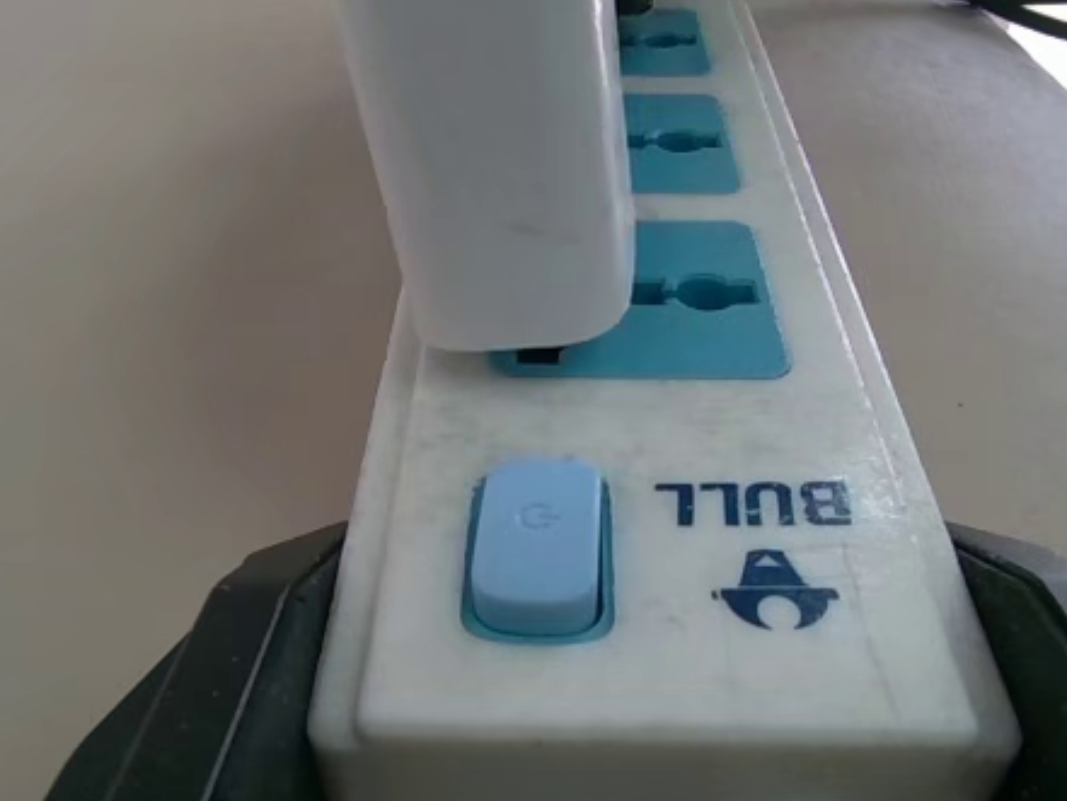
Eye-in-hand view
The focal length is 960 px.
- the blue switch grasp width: 1.1 centimetres
